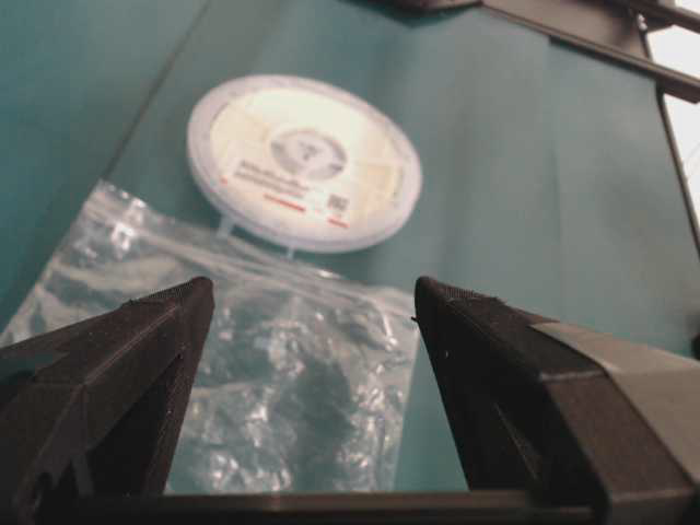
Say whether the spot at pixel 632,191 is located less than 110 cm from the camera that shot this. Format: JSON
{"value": true}
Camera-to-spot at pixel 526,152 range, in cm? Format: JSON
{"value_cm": 58.9}
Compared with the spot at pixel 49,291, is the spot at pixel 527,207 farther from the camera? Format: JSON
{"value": true}
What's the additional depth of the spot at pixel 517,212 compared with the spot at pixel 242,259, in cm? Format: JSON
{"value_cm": 9.9}
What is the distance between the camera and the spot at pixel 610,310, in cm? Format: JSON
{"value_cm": 49.5}
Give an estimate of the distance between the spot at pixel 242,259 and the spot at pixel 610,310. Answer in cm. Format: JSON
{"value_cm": 26.4}
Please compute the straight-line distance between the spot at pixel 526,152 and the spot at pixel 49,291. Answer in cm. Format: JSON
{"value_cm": 39.4}
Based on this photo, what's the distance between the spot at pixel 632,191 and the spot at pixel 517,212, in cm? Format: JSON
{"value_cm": 12.7}
